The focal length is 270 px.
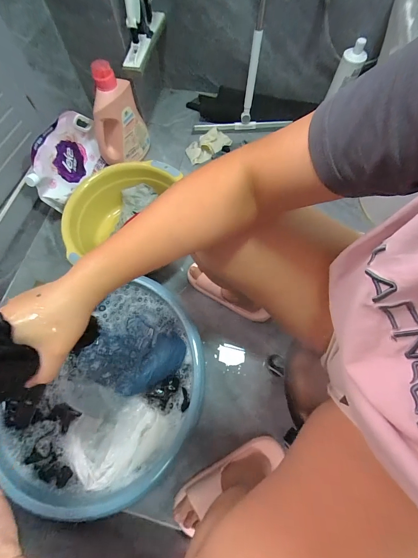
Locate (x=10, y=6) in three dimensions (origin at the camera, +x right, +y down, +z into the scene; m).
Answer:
(-0.614, -0.840, 0.778)

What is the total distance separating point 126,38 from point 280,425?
121.0cm

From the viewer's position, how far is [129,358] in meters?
0.63

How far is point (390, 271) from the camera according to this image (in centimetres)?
22.6

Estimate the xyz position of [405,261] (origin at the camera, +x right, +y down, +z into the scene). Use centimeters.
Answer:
(15.2, -1.4, 21.5)

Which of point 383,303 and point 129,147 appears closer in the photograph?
point 383,303

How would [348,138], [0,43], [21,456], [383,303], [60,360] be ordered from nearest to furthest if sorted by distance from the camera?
[348,138] < [383,303] < [60,360] < [21,456] < [0,43]

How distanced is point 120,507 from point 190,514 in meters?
0.18

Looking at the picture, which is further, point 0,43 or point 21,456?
point 0,43

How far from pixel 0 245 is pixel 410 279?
982 millimetres

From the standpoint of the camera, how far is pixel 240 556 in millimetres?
274

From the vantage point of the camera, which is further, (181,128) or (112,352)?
(181,128)

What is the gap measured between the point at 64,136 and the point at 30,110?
0.11 m

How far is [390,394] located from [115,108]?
3.198ft

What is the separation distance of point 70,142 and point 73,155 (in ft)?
0.12

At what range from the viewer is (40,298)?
271mm

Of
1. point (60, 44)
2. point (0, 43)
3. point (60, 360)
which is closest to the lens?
point (60, 360)

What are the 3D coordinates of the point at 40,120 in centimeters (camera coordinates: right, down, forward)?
(-52.2, -48.9, 80.3)

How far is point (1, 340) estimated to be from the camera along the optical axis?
23.6 cm

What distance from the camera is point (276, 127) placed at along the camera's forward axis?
107.2 centimetres

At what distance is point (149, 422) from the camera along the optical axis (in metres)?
0.58

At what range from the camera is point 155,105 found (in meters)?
1.03

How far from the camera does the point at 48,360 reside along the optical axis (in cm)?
26.9
